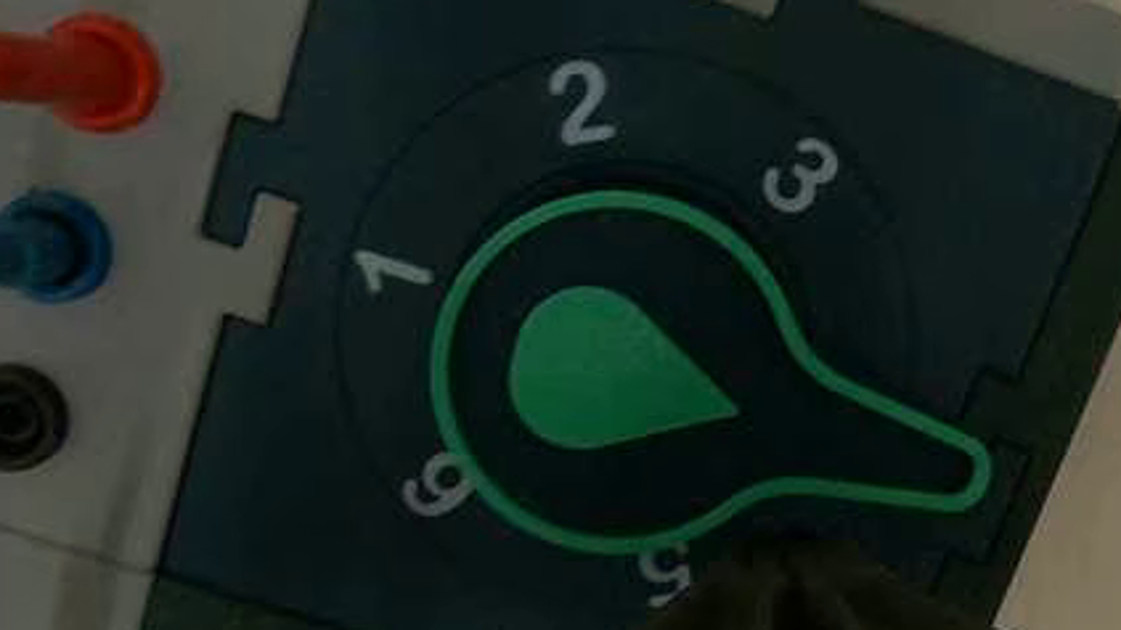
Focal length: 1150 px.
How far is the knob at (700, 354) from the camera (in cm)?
13.5
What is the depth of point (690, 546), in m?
0.154
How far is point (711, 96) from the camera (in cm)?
14.2
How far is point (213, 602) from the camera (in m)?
0.154
